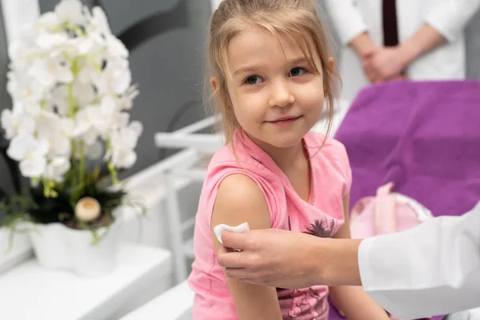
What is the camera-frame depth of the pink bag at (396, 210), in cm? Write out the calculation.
Edge pixels: (351, 237), (421, 204)
Real span across the line of sight ~ 18.5 cm
Span in the image = sqrt((421 - 351)**2 + (237 - 204)**2) = 77 px
Focal length ~ 550 px
Depth = focal length * real span / span in the image = 550 * 18.5 / 77 = 132.1 cm
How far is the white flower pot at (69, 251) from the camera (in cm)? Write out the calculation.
Edge pixels: (30, 240), (118, 236)
Real span across the line of sight ~ 21.6 cm
Span in the image = sqrt((118 - 30)**2 + (240 - 236)**2) = 88 px
Depth = focal length * real span / span in the image = 550 * 21.6 / 88 = 135.0 cm
